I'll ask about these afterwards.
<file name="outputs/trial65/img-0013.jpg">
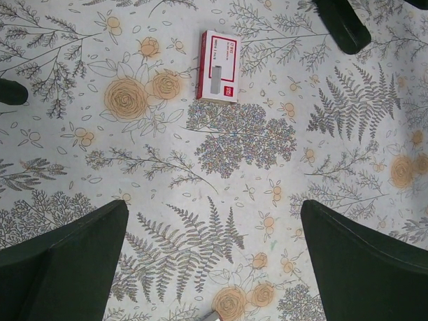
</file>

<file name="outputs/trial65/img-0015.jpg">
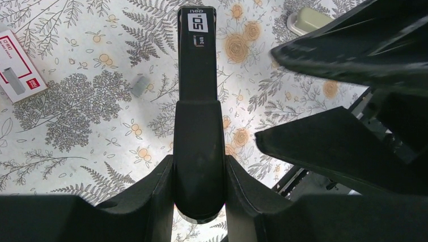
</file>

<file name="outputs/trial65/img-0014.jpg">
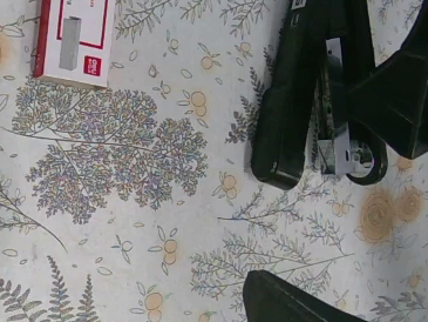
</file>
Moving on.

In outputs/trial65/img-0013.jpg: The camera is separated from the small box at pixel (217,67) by 299 millimetres.
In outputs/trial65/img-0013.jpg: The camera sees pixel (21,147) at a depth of 259 millimetres.
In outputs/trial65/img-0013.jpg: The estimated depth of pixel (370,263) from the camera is 82 millimetres.
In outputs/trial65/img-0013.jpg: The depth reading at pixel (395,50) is 398 millimetres.
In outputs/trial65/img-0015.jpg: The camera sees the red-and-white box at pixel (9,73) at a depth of 248 millimetres.
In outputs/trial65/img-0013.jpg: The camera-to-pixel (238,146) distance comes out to 324 millimetres.
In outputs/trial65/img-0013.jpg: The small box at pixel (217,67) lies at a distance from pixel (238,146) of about 84 millimetres.
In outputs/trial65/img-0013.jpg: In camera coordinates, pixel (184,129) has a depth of 305 millimetres.
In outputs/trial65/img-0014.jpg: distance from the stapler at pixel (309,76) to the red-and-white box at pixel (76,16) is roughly 164 millimetres
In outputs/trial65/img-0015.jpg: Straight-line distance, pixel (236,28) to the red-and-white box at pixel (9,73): 299 millimetres.
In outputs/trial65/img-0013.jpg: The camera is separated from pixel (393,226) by 398 millimetres.
